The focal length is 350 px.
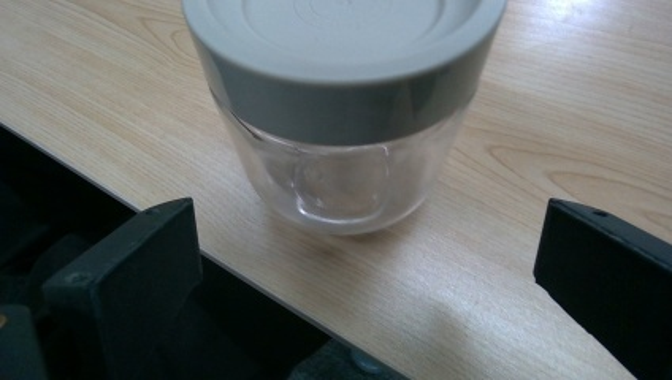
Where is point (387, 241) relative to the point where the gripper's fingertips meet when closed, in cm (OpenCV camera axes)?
(1.3, 1.5, 2.9)

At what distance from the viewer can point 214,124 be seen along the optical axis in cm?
17.6

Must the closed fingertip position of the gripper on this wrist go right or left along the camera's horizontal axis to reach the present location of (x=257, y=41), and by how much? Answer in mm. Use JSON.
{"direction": "left", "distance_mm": 27}

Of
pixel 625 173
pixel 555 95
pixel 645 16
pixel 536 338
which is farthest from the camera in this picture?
pixel 645 16

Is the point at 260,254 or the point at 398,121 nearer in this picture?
the point at 398,121

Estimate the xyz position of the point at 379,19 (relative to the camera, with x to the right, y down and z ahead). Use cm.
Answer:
(1.1, -4.2, 8.4)

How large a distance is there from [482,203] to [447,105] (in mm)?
86

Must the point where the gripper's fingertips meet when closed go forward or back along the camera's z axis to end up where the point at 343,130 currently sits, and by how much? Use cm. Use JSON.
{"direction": "back", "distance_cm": 3.8}

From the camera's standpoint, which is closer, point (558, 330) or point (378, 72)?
point (378, 72)

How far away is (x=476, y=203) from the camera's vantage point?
14.9cm

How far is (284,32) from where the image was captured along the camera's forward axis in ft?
0.273

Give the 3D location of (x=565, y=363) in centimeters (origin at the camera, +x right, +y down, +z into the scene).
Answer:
(7.9, 6.0, 11.7)

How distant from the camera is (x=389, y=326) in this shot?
12.5 centimetres

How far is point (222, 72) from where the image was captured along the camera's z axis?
73 millimetres

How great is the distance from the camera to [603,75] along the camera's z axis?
0.610 feet

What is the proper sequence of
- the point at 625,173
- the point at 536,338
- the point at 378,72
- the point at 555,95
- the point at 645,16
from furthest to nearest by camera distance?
the point at 645,16, the point at 555,95, the point at 625,173, the point at 536,338, the point at 378,72

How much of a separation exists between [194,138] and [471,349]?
152 millimetres

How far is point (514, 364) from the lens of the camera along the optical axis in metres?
0.117

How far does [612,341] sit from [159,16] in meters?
0.272

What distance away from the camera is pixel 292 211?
5.57 inches

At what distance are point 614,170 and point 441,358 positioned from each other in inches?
4.67

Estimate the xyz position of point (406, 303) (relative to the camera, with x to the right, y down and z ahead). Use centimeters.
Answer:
(2.7, 4.3, 12.9)

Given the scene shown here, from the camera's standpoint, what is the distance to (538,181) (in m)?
0.154

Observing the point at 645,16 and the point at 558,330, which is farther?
the point at 645,16

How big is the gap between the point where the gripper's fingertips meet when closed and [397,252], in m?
0.036

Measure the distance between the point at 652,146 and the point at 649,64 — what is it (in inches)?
2.38
